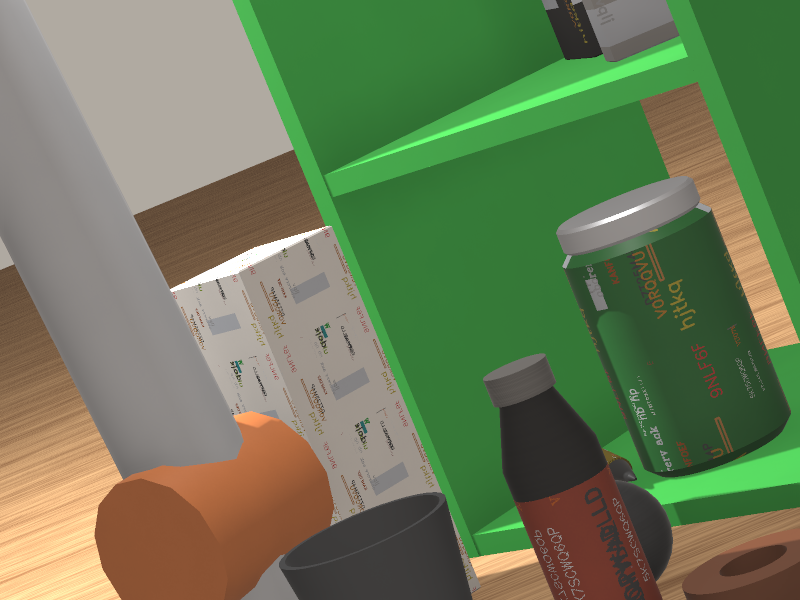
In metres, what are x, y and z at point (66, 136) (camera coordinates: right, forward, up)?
(-0.162, 1.264, 0.079)

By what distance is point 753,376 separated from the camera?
54.06 inches

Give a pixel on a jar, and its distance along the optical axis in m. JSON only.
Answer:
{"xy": [673, 328], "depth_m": 1.358}

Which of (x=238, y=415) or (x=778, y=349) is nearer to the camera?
(x=238, y=415)

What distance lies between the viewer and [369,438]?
1347mm

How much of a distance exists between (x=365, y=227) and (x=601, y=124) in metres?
0.215

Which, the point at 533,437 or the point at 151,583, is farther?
the point at 151,583

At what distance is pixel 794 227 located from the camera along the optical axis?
123.8cm

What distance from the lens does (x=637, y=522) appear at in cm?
122.4

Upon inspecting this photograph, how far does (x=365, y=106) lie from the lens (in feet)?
4.762

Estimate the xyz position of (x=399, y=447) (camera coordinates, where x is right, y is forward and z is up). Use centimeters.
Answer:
(0.0, 135.9, -7.7)

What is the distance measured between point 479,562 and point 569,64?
29.2 centimetres

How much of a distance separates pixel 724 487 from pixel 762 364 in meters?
0.086

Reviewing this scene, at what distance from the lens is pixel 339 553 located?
1.214 m

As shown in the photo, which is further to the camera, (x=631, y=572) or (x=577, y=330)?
(x=577, y=330)

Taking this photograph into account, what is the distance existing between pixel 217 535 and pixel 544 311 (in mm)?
343

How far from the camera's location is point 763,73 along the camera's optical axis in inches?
48.94

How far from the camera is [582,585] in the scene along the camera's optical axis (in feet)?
3.765
